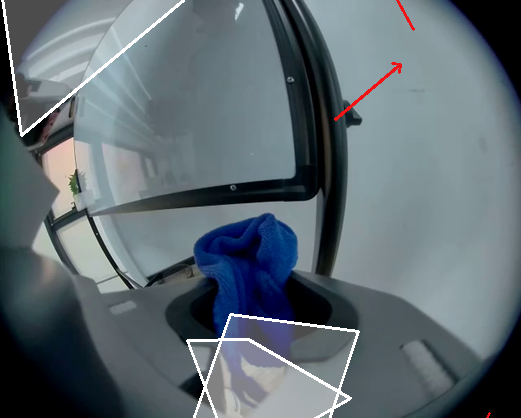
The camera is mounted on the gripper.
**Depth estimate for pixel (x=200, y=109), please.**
Roughly 100 millimetres.

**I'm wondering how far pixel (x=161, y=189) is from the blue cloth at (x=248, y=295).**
It comes to 179 millimetres.

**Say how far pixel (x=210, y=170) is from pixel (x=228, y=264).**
roughly 98 millimetres

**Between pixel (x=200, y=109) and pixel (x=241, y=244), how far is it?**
Roughly 141 millimetres in a straight line.

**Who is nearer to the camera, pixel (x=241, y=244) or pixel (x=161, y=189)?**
It's pixel (x=241, y=244).

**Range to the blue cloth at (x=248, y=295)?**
I'd say 81 millimetres.

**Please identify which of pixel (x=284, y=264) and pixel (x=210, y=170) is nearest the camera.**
Pixel (x=284, y=264) is closest.

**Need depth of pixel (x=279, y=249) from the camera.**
About 92 millimetres from the camera.

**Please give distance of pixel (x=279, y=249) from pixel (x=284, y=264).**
It's about 13 millimetres.

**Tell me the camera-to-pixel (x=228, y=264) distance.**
Roughly 83 millimetres from the viewpoint.

